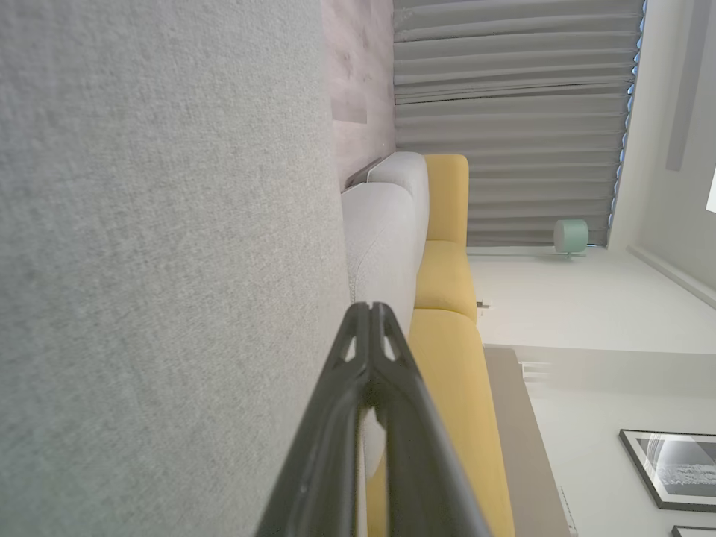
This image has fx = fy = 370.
From the viewpoint, the point at <352, 155> is farther than the point at <541, 509> by approximately 82 centimetres.
The depth at the point at <9, 325> is 9 centimetres.
Checking the point at <617, 139> against the point at <688, 485>, the one with less depth is the point at <688, 485>.
The Euclidean distance from the point at <9, 325> to the point at <541, 509> measures 140 centimetres.
The segment joining the point at <617, 139> and the point at <596, 189> has a length of 45 centimetres.
The depth of the point at <596, 189> is 333 centimetres.
The point at <688, 485> and the point at <352, 155> are 209 centimetres apart.
